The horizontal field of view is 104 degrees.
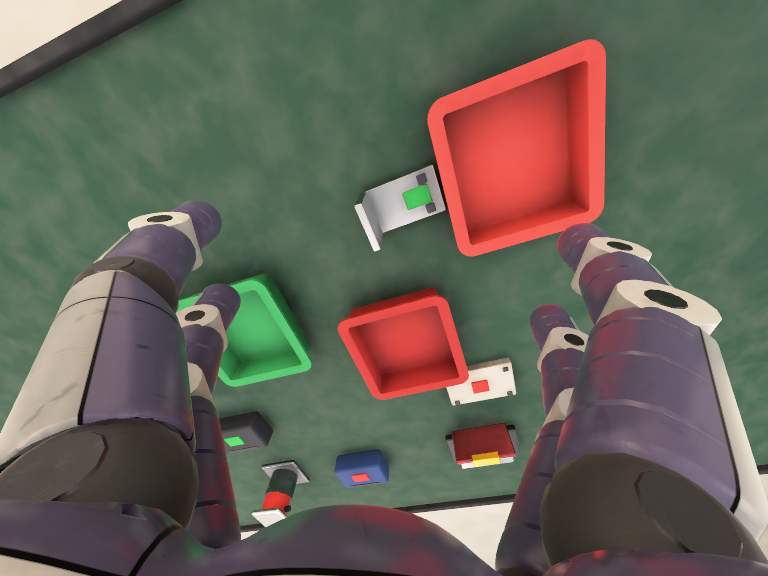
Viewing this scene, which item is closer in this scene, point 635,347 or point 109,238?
point 635,347

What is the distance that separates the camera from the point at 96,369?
0.203ft

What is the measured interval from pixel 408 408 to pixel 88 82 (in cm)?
55.9

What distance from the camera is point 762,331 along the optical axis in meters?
0.398

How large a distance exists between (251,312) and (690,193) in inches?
20.89

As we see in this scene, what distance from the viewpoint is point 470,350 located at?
0.435 m

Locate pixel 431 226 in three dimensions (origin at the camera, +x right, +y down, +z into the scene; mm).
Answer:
(55, -71, 344)

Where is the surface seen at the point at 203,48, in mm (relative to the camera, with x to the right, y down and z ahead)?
(-162, -215, 270)

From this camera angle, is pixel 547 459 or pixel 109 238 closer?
pixel 547 459

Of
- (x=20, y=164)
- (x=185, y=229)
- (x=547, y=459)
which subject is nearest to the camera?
(x=547, y=459)

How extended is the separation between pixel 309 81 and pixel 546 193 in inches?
10.29

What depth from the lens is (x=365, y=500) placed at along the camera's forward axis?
66.7 cm

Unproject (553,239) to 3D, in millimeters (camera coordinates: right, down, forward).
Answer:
(196, -56, 346)

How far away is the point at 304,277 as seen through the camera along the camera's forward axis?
385 mm

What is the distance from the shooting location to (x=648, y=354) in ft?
0.248

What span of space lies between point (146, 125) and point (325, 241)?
0.688 feet

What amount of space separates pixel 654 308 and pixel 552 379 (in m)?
0.075

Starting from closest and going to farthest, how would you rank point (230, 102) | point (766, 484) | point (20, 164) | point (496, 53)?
point (496, 53) < point (230, 102) < point (20, 164) < point (766, 484)

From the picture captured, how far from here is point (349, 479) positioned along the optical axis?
1.844 ft

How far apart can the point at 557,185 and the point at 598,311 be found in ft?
0.809

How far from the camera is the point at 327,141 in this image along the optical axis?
0.304 metres

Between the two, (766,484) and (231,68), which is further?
(766,484)

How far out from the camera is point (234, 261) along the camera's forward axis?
37.8cm
